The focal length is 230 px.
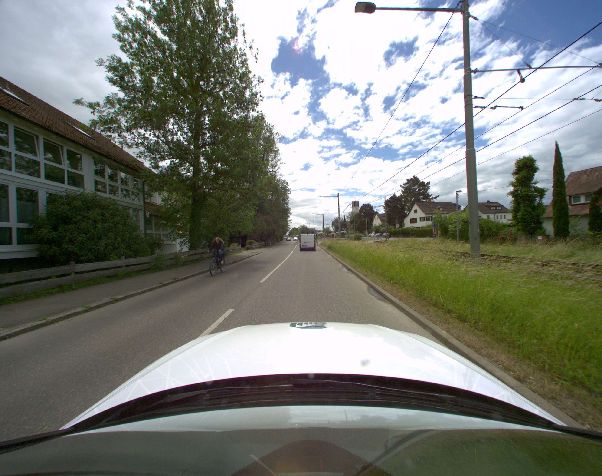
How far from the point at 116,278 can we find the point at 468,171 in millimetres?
13807

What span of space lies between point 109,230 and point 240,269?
19.4 feet

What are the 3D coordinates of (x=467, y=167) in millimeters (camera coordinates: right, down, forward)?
(5481, -2285, 7586)

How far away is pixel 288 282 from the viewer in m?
7.81

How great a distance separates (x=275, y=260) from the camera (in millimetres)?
15871

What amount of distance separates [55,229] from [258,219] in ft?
93.6

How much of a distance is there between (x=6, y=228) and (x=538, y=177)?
38.1m

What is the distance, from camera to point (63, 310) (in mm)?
5190

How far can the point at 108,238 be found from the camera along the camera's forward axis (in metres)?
9.73

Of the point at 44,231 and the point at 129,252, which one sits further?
the point at 129,252

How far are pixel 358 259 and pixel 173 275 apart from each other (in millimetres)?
8826

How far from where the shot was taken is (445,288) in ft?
15.9

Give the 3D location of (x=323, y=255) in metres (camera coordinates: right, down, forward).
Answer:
(1.54, 1.54, 18.72)

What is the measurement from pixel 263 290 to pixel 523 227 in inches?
1108

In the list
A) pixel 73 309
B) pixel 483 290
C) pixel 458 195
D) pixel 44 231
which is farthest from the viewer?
pixel 458 195

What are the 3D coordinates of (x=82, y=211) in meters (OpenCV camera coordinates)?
(-9.56, -1.06, 9.67)

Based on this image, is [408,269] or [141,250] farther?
[141,250]

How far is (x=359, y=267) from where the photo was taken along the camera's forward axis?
10.2 meters

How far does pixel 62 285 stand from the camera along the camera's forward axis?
7238 mm

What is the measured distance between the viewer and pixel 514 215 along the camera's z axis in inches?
932

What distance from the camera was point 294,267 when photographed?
38.0ft

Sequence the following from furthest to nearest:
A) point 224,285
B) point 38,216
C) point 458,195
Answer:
point 458,195, point 38,216, point 224,285
